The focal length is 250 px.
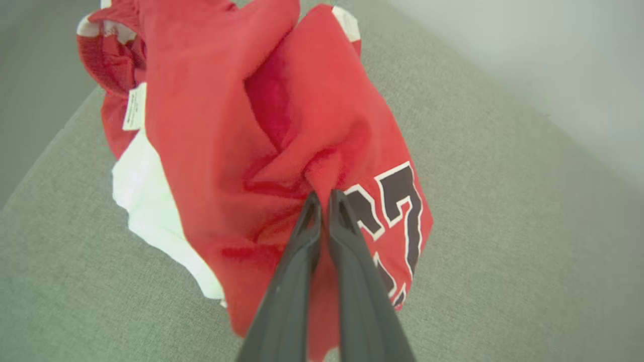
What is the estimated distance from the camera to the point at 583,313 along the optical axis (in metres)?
0.260

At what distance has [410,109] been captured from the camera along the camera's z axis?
0.259m

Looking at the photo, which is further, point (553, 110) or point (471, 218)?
point (553, 110)

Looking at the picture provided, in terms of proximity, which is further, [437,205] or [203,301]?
[437,205]

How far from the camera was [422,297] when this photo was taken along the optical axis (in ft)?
0.724

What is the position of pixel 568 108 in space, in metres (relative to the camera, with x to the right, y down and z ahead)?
(0.477, -0.160, 0.445)

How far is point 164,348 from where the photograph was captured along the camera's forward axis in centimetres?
18.3

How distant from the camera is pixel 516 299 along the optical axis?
0.241 meters

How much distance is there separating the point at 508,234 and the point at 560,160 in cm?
15.1

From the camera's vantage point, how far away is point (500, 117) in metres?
0.291

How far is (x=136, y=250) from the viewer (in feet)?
0.618

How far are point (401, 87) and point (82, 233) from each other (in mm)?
324

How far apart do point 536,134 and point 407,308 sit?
28.1 centimetres

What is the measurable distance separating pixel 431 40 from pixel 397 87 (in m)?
0.107

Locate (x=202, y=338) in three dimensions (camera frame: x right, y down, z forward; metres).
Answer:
(-0.094, 0.117, 0.188)

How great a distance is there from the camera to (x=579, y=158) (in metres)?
0.318

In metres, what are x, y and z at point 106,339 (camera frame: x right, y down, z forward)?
(-0.167, 0.116, 0.178)

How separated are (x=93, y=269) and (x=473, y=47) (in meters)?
0.596

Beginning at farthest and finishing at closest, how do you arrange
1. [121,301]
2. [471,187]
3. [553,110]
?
[553,110]
[471,187]
[121,301]

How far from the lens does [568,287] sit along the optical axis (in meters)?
0.260

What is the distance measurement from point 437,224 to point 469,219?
3.8 cm

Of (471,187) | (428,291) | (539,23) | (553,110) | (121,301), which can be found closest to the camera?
(121,301)

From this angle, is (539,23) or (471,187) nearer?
(471,187)
